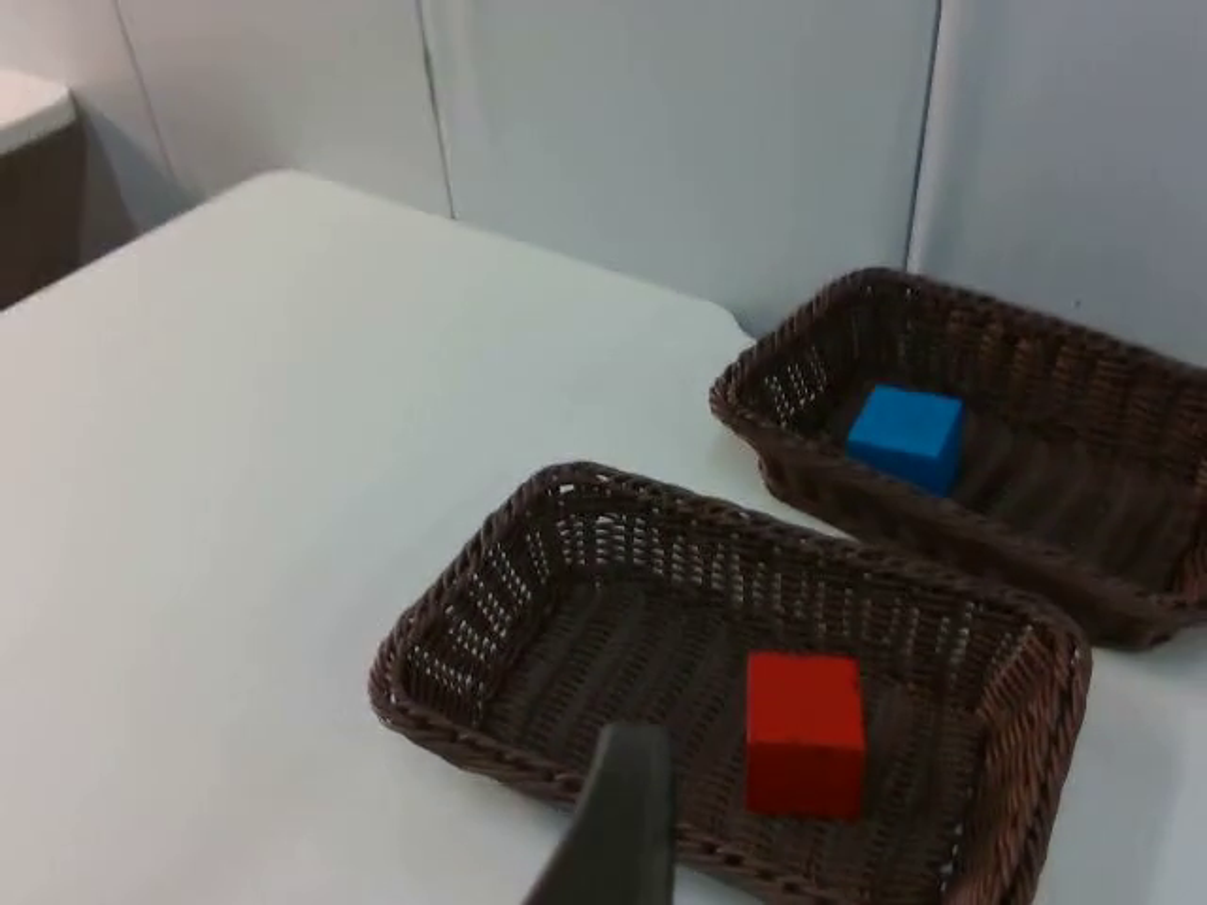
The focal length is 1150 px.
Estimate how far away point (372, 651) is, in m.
0.613
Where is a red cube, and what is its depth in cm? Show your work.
Position in the image: (806, 730)
Edge pixels: (806, 655), (806, 817)
Apparent span = 817 - 655 = 162 px
Actual span ≈ 7.0 cm
Distance = focal length * actual span / apparent span = 1150 * 7.0 / 162 = 49.7 cm
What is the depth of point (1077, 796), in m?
0.523
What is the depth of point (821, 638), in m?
0.580
